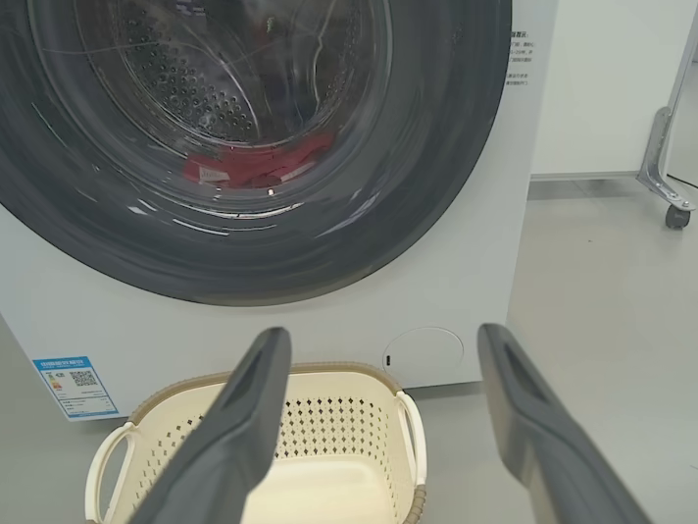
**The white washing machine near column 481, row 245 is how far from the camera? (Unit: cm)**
Approximately 49.7 cm

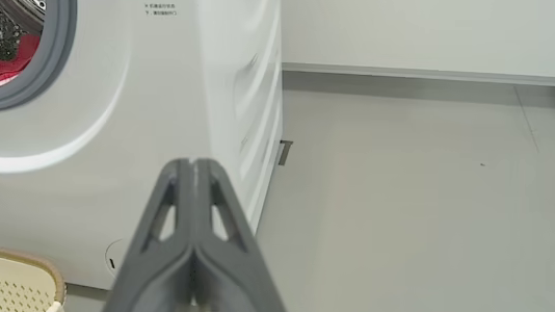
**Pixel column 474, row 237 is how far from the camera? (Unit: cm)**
Approximately 77.3 cm

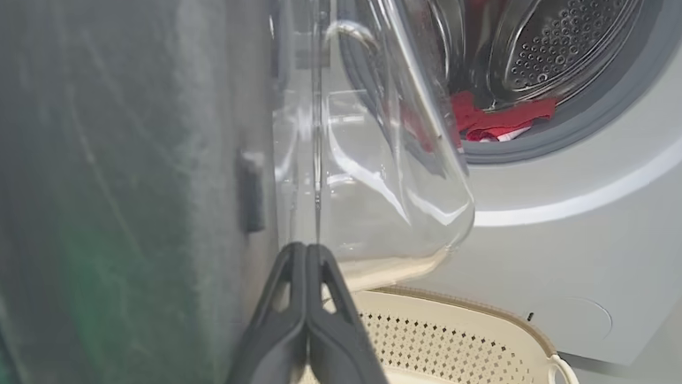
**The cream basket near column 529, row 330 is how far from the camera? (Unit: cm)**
Approximately 45.1 cm

